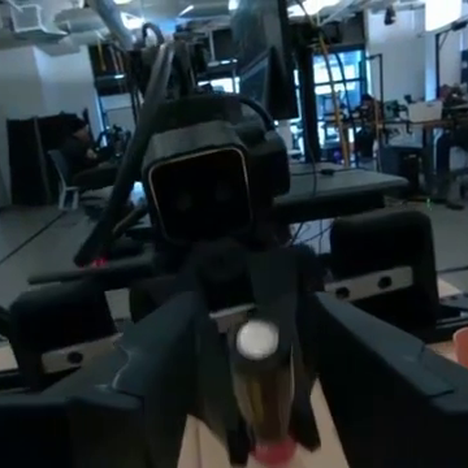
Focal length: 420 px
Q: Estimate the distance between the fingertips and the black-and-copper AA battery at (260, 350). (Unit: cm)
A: The gap is 2.2 cm.
